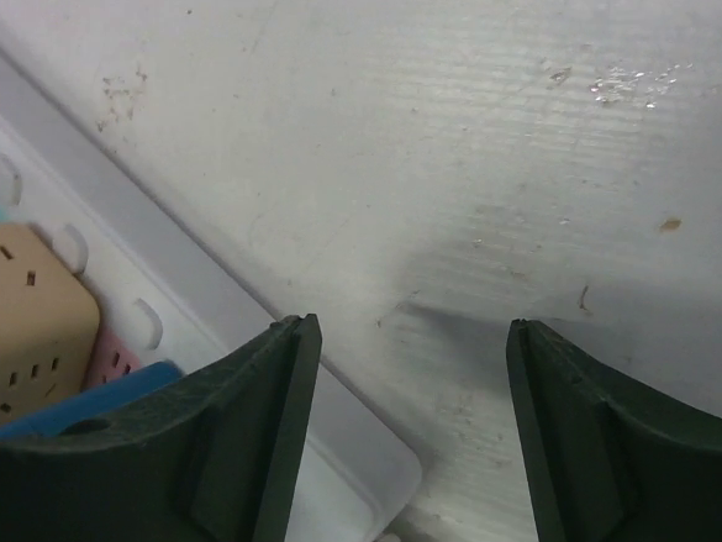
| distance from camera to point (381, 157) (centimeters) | 16 |
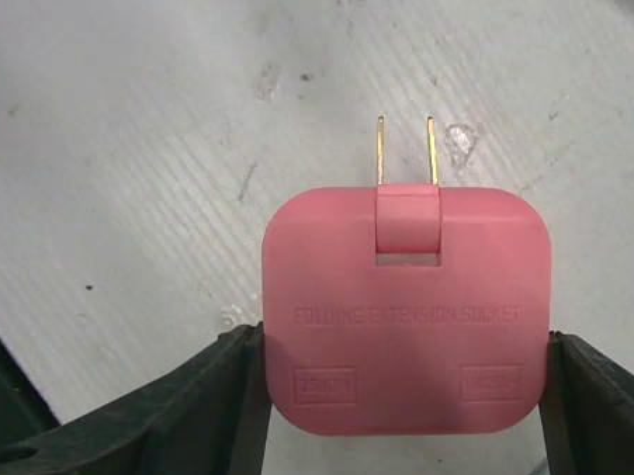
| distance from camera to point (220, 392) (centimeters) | 11 |
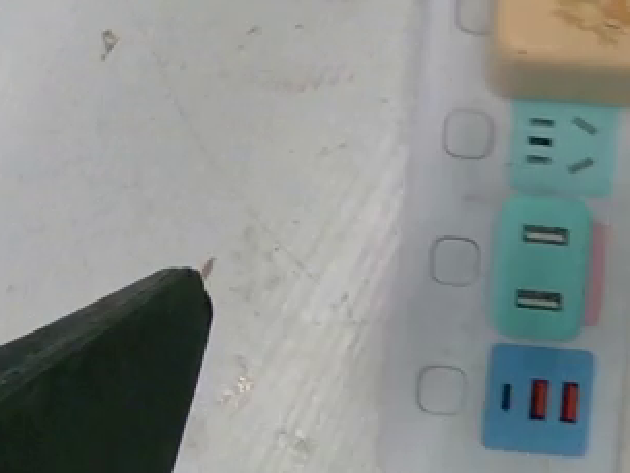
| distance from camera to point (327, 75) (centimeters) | 33 |
